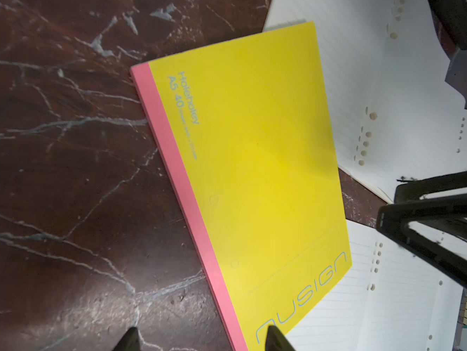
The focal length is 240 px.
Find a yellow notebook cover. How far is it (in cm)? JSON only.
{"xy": [234, 98], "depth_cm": 15.7}
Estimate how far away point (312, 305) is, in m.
0.22
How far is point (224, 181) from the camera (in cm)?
16.0
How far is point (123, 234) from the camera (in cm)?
13.4
